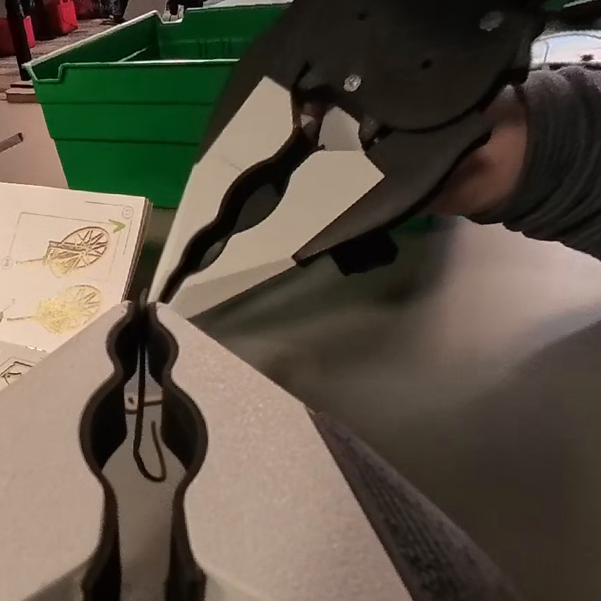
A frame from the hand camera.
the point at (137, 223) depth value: 27.9 cm
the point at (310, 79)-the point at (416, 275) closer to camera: the point at (310, 79)
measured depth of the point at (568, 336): 30.4 cm
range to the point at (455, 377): 27.4 cm
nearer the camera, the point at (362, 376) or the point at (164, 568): the point at (164, 568)
